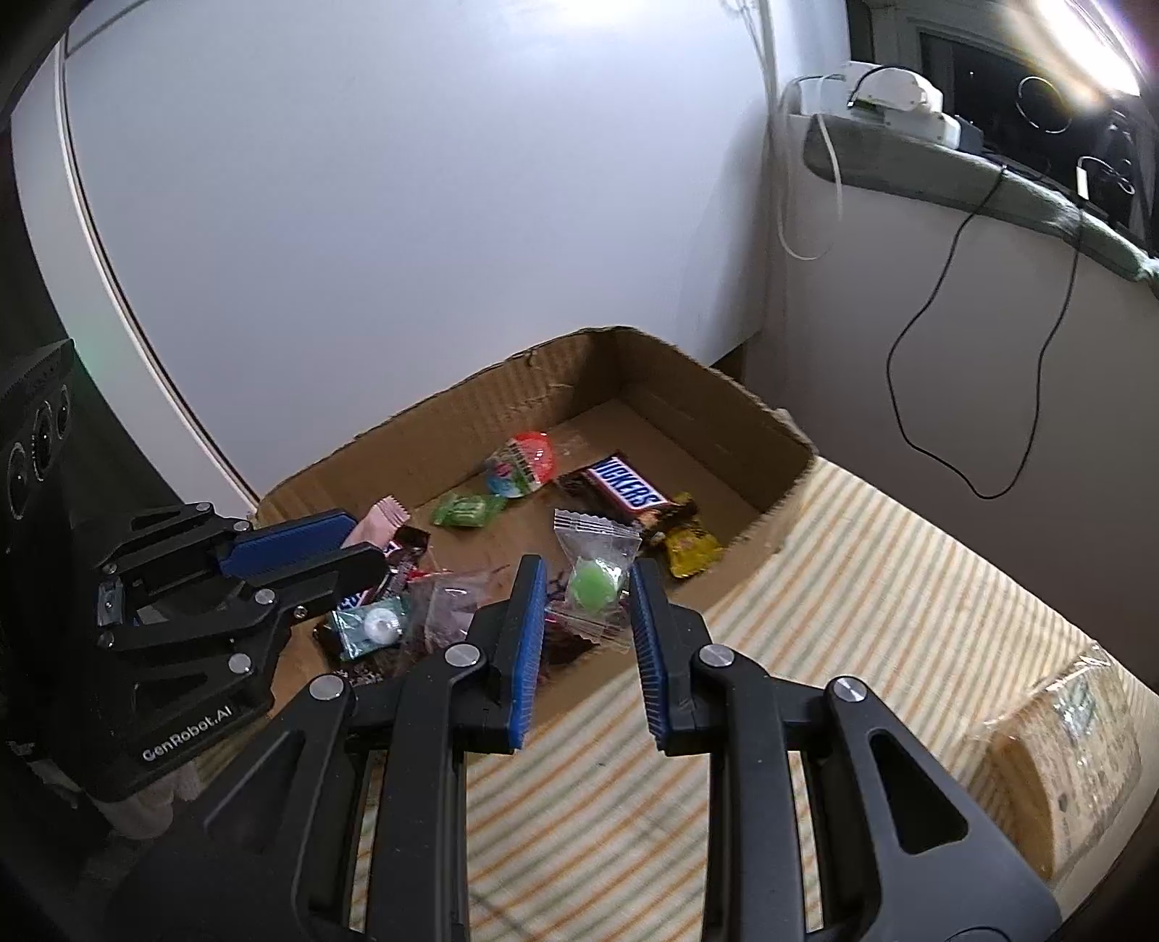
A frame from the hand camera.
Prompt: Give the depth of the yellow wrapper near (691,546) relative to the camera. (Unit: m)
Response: 0.205m

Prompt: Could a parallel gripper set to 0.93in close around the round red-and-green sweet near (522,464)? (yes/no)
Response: no

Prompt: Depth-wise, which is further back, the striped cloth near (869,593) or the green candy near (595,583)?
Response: the striped cloth

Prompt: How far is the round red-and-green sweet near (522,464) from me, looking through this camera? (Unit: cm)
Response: 25.3cm

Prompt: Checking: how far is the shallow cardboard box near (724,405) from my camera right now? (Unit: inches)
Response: 8.8in

